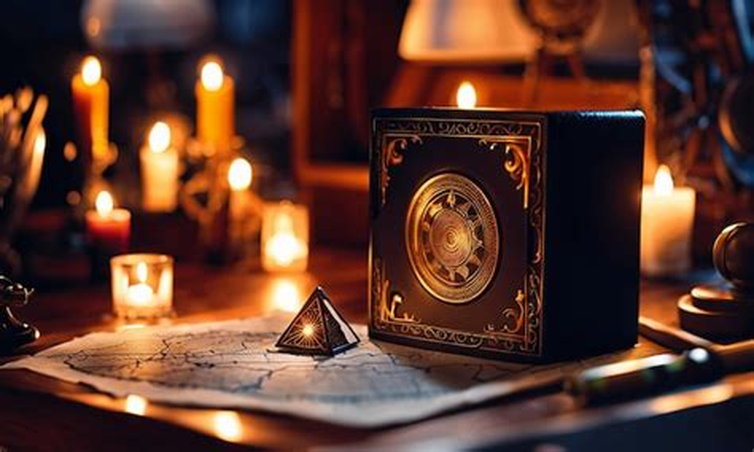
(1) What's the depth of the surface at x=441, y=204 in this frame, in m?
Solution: ~1.457m
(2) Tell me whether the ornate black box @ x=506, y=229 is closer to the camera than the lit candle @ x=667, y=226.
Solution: Yes
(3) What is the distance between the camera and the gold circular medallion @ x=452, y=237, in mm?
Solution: ~1452mm
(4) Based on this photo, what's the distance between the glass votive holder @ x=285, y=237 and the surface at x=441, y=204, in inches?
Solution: ~16.3in
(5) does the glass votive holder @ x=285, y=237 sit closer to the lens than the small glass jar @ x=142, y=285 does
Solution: No
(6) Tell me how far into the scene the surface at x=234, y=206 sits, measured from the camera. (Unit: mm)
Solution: ~1898mm
